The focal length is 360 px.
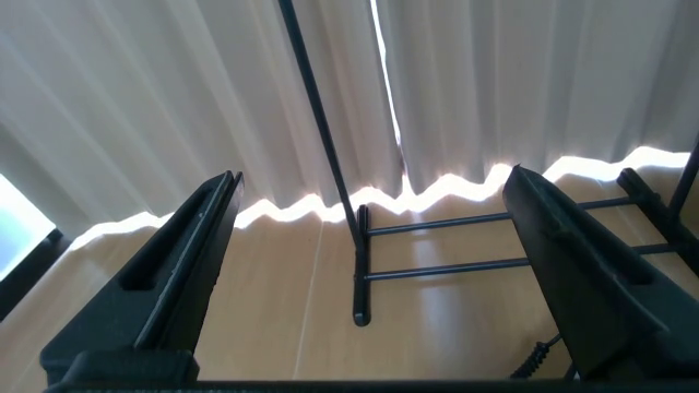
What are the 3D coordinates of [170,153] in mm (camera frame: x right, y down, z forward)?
(-580, -135, 1209)

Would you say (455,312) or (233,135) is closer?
(455,312)

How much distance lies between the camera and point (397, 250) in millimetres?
1043

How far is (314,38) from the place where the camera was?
92.4cm

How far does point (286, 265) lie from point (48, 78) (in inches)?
35.51

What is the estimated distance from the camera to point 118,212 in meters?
1.467

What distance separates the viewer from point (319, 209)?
1.263 m

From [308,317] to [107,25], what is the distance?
3.023ft

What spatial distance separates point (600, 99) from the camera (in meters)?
0.953

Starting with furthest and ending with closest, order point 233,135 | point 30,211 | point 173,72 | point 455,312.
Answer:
point 30,211, point 233,135, point 173,72, point 455,312

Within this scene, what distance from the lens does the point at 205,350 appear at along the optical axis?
959mm

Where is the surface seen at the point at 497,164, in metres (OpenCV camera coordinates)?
(0.474, -0.092, 1.126)

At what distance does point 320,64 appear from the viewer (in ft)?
3.184

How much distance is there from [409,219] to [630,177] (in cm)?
62.0

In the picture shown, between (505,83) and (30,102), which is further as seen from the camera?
(30,102)

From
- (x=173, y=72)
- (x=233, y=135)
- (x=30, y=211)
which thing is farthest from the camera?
(x=30, y=211)

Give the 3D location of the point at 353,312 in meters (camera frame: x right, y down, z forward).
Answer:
(0.021, 0.298, 0.907)

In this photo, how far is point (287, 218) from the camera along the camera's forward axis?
1267 mm

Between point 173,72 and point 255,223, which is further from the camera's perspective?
point 255,223

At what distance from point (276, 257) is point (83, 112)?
0.761 meters

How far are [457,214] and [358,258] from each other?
0.327 m

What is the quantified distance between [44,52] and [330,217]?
95.1 centimetres

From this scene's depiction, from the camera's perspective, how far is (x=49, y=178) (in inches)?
54.66
